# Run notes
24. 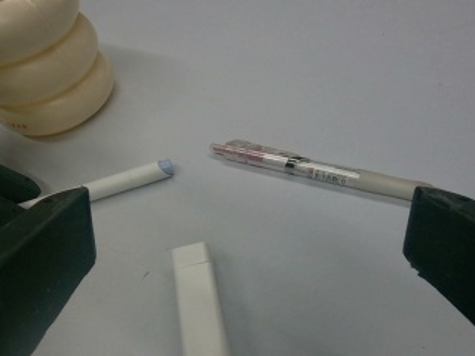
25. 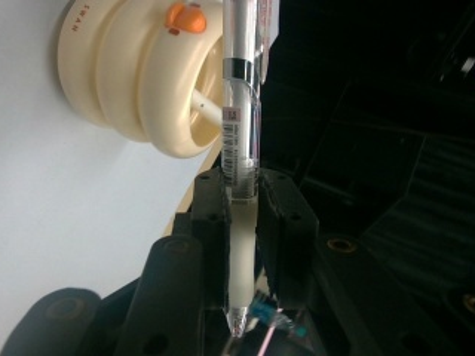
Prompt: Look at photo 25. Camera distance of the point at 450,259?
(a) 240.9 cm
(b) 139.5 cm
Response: (a)

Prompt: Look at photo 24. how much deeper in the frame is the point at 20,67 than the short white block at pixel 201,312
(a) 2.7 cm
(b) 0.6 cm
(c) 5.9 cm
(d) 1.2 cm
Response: (c)

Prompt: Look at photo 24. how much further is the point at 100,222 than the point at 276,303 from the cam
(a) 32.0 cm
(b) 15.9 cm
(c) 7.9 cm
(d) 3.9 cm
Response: (d)

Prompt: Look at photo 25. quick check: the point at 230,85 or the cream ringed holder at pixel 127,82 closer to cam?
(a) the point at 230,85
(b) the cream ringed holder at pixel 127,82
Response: (a)

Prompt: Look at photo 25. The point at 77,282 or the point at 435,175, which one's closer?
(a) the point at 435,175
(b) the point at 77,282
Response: (b)

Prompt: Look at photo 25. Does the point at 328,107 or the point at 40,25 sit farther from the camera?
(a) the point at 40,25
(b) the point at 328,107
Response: (b)

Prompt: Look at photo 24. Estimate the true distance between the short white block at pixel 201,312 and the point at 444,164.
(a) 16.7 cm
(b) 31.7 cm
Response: (a)

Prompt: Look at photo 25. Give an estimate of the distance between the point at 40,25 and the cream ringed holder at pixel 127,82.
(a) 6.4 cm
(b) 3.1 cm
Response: (a)

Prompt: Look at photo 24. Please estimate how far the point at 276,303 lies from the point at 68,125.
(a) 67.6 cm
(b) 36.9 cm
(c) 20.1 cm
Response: (c)

